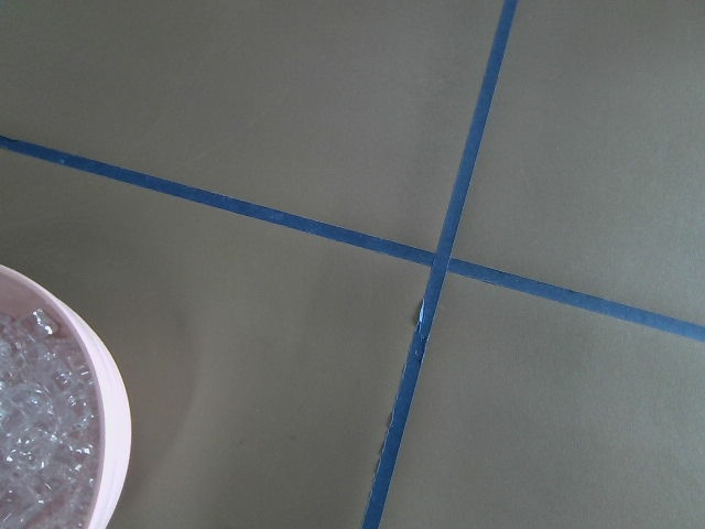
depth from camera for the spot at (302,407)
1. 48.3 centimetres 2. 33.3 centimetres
2. 33.3 centimetres
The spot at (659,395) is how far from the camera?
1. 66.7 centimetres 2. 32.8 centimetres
2. 32.8 centimetres
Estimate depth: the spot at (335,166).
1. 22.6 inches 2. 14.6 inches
2. 14.6 inches
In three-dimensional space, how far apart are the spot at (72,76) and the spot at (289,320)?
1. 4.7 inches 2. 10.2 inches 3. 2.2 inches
2. 10.2 inches
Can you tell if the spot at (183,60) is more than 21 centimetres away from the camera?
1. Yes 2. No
1. Yes
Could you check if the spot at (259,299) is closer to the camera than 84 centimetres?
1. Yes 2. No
1. Yes
